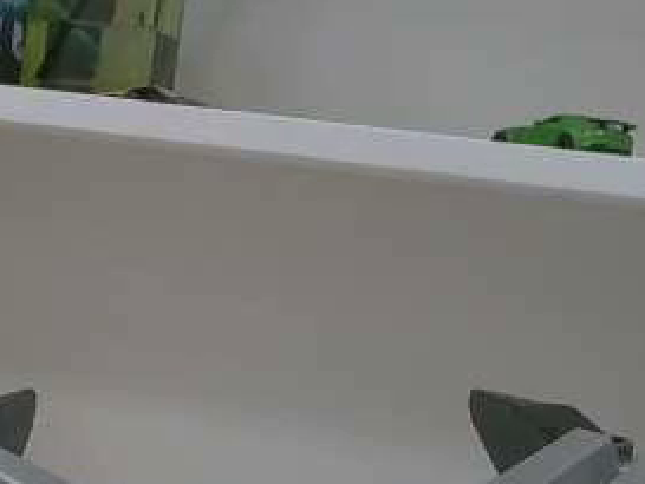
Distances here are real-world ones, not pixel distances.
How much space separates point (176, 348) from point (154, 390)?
0.04m

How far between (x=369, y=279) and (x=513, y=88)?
16.9 cm

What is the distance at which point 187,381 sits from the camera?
694mm

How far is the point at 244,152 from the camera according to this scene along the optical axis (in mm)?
464

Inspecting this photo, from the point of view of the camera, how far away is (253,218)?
0.68 metres

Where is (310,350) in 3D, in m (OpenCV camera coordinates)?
(-0.011, 0.079, 0.687)

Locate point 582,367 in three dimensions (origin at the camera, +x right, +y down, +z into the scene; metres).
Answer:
(0.177, 0.086, 0.676)

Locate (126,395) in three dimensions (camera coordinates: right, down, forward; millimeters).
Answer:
(-150, 116, 698)

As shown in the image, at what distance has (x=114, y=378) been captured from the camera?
0.70 meters

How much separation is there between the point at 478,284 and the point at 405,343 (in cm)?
6.7

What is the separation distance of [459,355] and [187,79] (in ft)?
0.92

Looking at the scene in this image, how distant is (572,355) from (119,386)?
0.33 m

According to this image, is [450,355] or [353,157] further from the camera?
[450,355]

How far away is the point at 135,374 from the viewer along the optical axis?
69.6 centimetres

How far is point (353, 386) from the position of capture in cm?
68.7

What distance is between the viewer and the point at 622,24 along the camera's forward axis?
2.172 ft

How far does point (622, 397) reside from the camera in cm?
67.6

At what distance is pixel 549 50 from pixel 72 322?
0.40 meters

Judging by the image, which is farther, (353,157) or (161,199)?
(161,199)

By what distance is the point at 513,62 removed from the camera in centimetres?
66.9

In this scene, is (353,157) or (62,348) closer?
(353,157)
